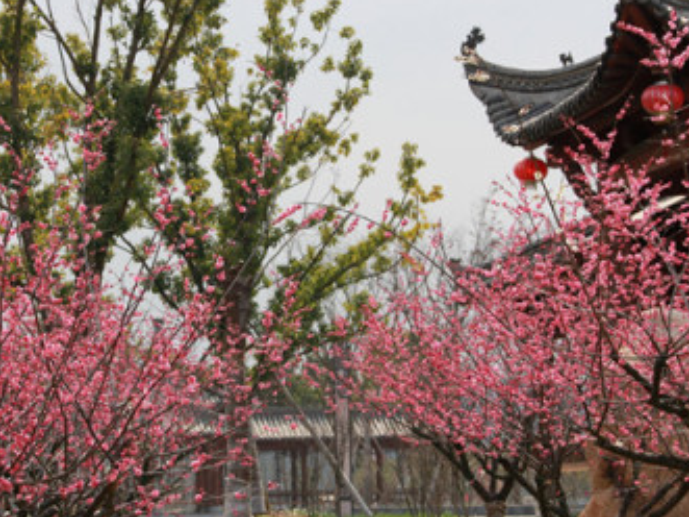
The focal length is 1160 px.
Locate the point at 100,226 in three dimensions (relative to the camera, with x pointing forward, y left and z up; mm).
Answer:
(15751, 3337, 443)

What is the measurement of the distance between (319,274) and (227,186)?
249cm

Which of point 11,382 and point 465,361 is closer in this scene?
point 11,382

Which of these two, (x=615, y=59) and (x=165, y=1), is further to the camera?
(x=165, y=1)

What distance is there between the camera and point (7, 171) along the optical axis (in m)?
16.5

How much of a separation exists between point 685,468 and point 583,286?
1906 millimetres

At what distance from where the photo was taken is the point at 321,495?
122 feet

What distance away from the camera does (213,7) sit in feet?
65.2

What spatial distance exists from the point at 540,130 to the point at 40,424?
35.0ft

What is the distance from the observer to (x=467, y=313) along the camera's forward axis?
16.2m

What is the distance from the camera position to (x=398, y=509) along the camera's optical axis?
31.7m

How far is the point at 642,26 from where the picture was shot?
13170mm

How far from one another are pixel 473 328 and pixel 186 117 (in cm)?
1040

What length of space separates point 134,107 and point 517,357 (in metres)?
7.68

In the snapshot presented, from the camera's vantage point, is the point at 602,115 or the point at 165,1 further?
the point at 165,1

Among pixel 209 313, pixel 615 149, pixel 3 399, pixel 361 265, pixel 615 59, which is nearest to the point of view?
pixel 3 399

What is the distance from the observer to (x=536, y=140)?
1618 cm

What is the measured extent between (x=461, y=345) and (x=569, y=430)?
11.2 feet

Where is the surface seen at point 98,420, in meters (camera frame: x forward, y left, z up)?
(9.22, 1.98, -1.30)

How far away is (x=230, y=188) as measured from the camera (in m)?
22.5

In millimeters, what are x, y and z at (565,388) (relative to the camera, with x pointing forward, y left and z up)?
(10769, -2029, -1201)

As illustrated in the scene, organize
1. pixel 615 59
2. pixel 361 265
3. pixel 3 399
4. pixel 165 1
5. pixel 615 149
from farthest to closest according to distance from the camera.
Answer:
pixel 361 265 → pixel 165 1 → pixel 615 149 → pixel 615 59 → pixel 3 399

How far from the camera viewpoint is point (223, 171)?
2271cm
